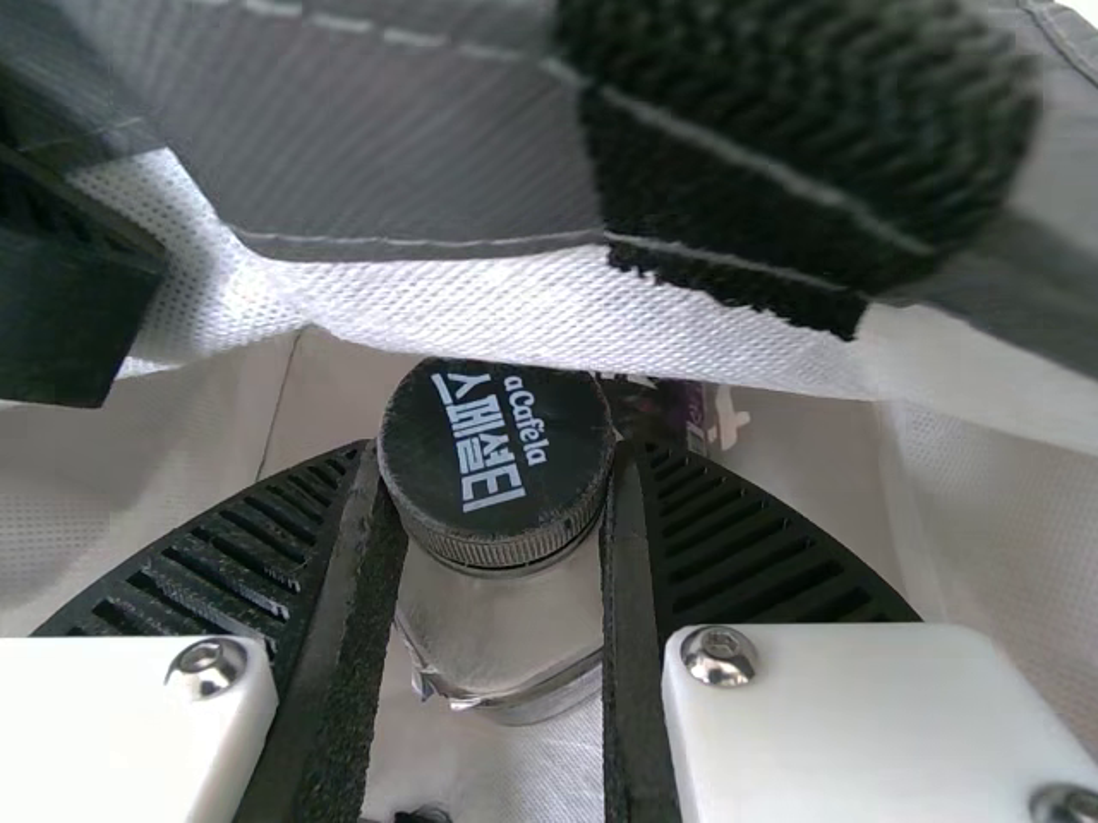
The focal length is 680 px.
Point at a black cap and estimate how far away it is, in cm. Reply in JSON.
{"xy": [493, 453], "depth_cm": 10.5}
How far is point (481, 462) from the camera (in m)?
0.105
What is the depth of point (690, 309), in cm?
7.2
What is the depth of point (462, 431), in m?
0.107
